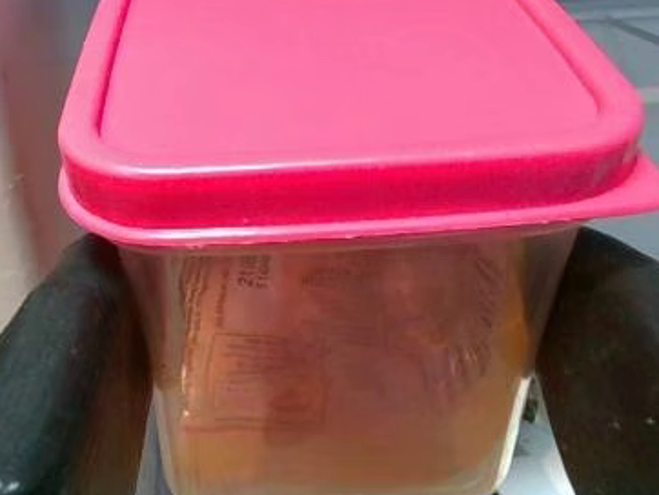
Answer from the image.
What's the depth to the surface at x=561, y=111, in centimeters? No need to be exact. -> 8 centimeters
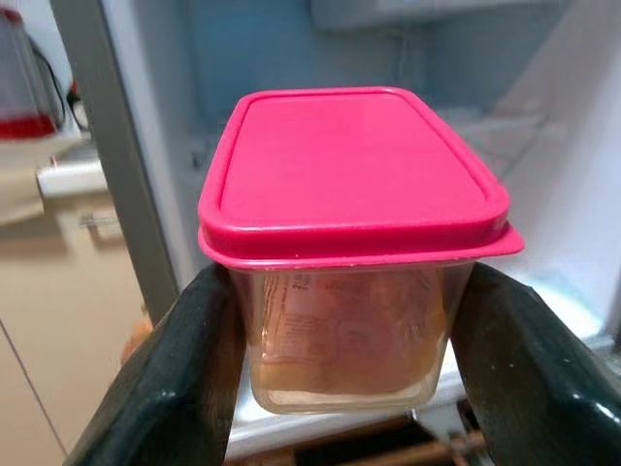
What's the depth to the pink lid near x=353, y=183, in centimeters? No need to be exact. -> 8 centimeters
